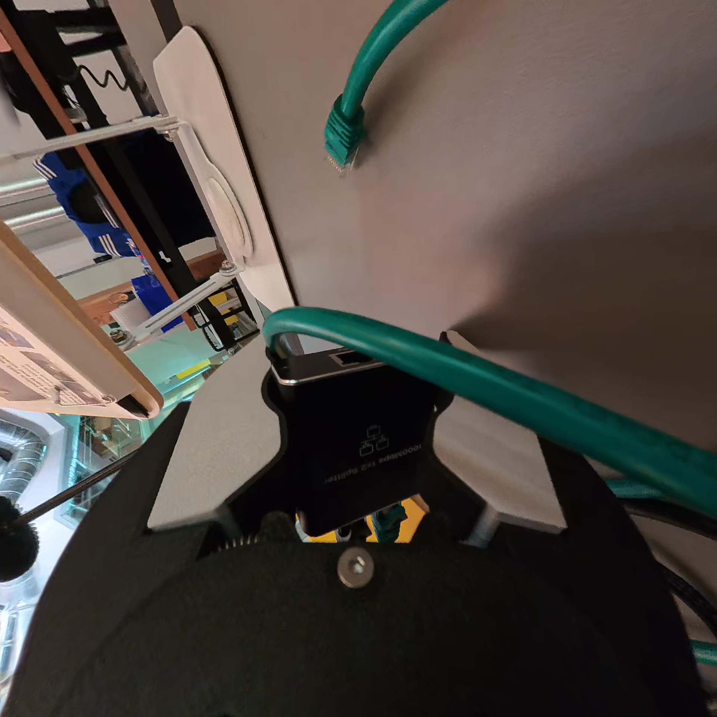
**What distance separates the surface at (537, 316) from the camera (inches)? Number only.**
4.0

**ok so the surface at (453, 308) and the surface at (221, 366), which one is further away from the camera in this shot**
surface at (453, 308)

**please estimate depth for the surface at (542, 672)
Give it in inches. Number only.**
1.5

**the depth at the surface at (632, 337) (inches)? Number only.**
3.2

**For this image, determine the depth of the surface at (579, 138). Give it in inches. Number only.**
2.8

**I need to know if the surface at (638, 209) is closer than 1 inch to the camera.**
no

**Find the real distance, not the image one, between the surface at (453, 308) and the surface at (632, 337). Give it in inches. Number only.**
2.4

